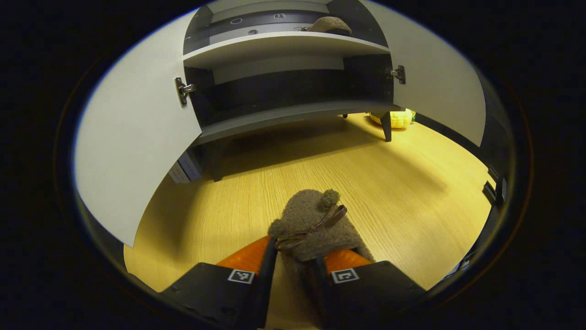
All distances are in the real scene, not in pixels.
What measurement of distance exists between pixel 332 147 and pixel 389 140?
0.585 feet

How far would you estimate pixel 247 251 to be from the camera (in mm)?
101

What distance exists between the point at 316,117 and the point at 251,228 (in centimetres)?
23.9

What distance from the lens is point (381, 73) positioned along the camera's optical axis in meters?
0.267

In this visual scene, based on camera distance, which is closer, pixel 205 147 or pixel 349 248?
pixel 349 248

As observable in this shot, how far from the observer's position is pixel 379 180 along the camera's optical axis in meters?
0.240

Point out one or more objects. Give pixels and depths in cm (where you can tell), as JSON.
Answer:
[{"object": "fuzzy brown slipper", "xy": [316, 224]}, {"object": "wooden floor", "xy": [403, 184], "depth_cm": 22.0}]

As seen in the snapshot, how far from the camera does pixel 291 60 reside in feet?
1.225

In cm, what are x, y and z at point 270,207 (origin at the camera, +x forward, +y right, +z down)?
(23.1, -3.7, 7.5)

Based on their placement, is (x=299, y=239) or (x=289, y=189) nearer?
(x=299, y=239)

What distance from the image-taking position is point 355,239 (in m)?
0.109

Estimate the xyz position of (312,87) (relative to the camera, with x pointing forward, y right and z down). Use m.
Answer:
(0.448, 0.070, -0.321)

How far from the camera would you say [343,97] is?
0.352 m

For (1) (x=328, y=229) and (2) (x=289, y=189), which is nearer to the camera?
(1) (x=328, y=229)

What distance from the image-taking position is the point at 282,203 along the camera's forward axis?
23.5 centimetres

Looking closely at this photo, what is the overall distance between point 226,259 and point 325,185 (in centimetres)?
20.8

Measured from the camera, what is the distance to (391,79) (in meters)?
0.243

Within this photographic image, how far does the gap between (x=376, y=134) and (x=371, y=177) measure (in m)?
0.220
